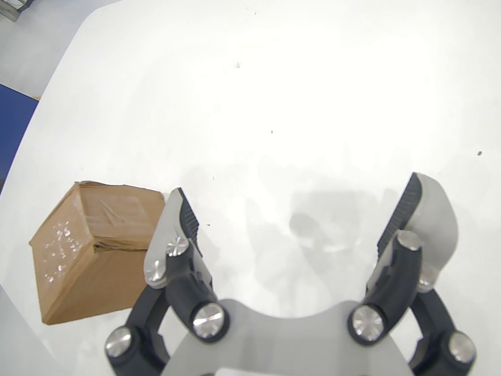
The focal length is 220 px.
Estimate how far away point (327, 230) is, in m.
0.18
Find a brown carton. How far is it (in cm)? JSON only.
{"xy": [88, 249], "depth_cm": 13.9}
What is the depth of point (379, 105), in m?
0.19
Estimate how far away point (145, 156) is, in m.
0.27
